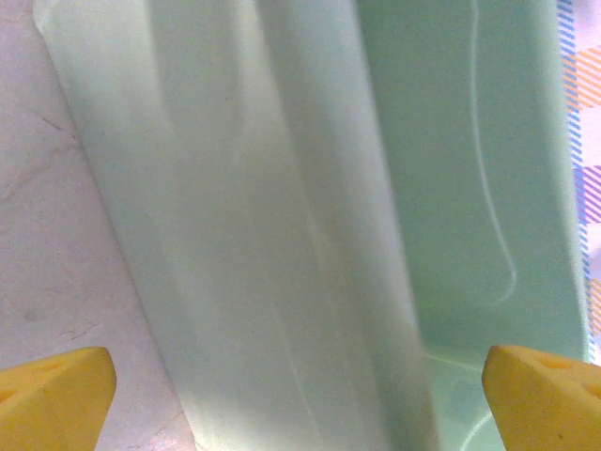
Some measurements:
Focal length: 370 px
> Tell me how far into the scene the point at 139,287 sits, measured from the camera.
Roughly 21.4 cm.
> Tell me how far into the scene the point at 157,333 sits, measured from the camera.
Roughly 21.9 cm.
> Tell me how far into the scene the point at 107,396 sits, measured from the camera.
Roughly 9.2 cm.
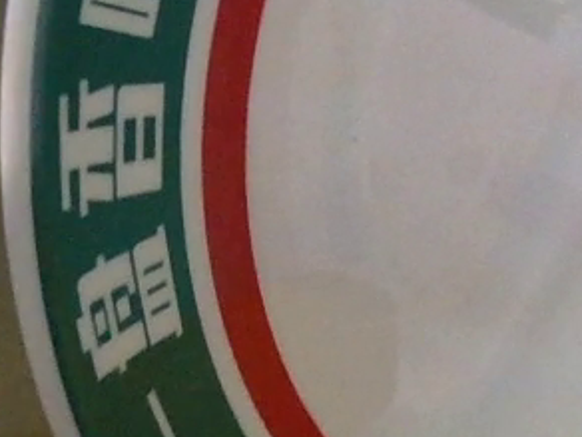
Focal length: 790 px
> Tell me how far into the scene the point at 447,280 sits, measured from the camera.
Roughly 10.5 cm.
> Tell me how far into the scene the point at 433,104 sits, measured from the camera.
Roughly 9.7 cm.
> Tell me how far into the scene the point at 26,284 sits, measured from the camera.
Roughly 6.8 cm.
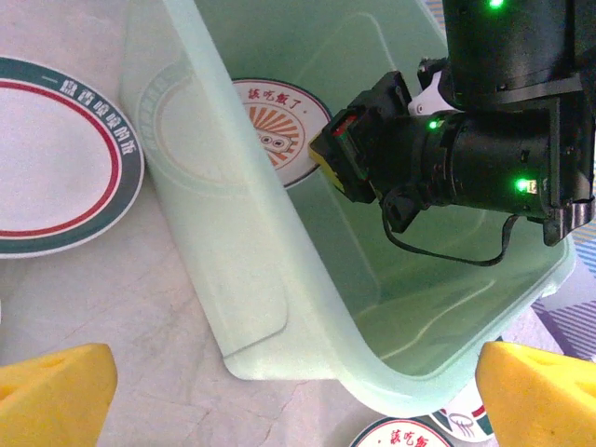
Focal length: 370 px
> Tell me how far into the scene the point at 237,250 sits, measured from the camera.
Roughly 21.4 cm.
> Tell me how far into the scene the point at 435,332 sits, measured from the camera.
Roughly 21.1 cm.
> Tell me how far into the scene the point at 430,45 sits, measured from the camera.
Roughly 32.7 cm.
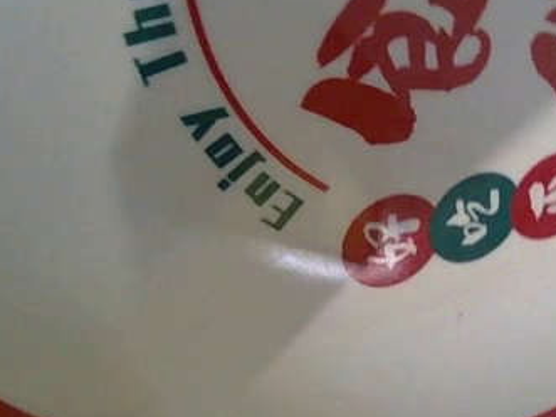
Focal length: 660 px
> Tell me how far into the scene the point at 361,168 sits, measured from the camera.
Roughly 10.0 cm.
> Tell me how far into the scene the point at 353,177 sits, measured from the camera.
Roughly 10.0 cm.
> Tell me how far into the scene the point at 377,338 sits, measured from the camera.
Roughly 11.0 cm.
